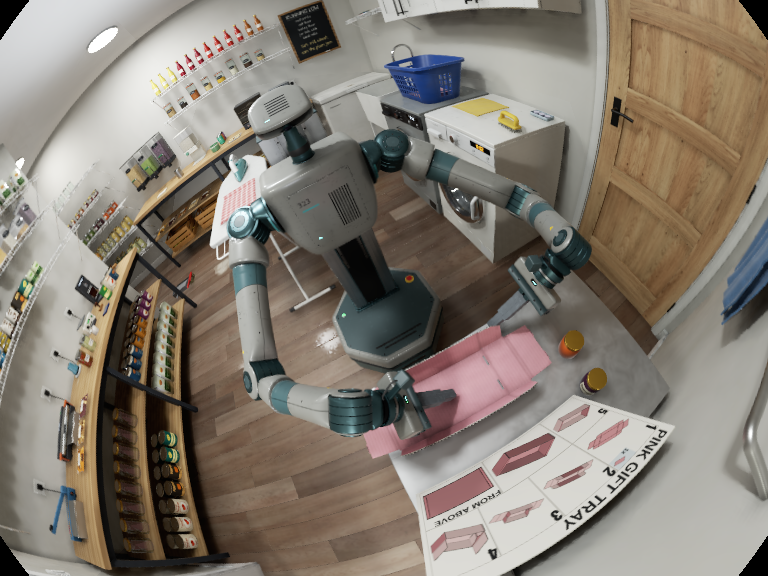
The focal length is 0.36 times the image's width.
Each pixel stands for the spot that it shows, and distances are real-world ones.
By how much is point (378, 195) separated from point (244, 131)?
1711 mm

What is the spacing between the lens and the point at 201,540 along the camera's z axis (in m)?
0.883

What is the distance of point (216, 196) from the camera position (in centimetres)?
289.5

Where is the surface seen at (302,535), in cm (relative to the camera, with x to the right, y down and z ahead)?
(-44.2, 134.1, 101.7)

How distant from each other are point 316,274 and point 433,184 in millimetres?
1098

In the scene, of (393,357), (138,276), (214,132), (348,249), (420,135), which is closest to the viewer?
(348,249)

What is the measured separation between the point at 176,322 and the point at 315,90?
3020mm

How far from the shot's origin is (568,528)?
0.647 feet

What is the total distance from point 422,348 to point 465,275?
0.642 metres

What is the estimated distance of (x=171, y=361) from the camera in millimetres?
1712

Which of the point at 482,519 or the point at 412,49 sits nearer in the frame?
the point at 482,519

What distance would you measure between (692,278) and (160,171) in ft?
15.970

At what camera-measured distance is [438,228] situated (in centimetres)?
199.6

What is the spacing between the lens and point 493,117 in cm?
117.9

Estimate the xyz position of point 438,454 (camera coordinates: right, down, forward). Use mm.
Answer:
(120, 368, 524)

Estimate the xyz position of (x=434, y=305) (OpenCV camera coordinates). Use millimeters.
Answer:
(250, 86, 1343)

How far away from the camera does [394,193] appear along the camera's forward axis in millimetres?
2394

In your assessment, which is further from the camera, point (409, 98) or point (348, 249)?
point (409, 98)

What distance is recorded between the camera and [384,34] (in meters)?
1.990

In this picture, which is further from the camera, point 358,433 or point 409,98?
point 409,98

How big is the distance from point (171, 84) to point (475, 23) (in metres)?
2.883

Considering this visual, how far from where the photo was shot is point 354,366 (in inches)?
61.16

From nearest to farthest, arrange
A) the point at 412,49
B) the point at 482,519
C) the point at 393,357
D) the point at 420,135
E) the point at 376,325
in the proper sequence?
the point at 482,519, the point at 393,357, the point at 376,325, the point at 420,135, the point at 412,49
